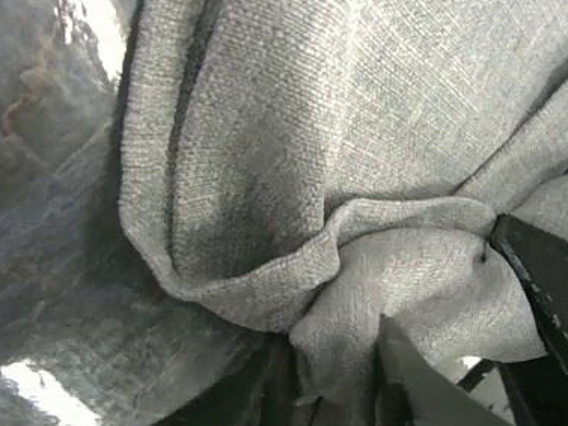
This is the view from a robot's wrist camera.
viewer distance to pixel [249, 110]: 4.4 in
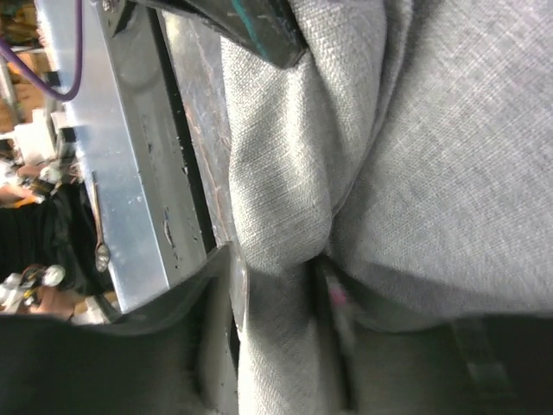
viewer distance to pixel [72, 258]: 34.9 in
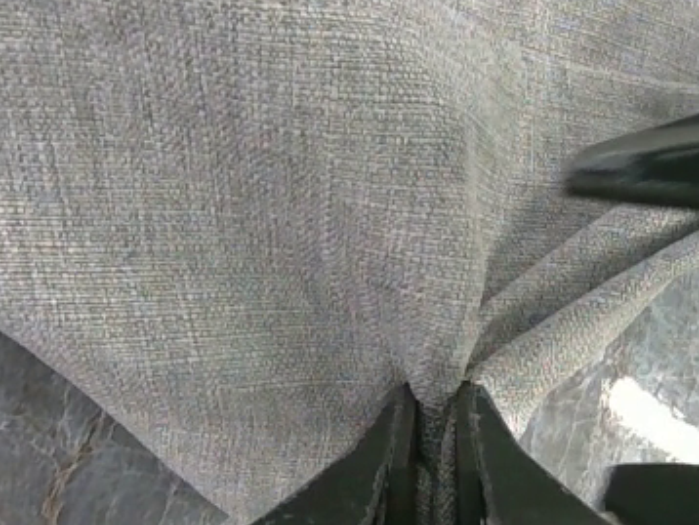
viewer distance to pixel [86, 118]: 5.3 in
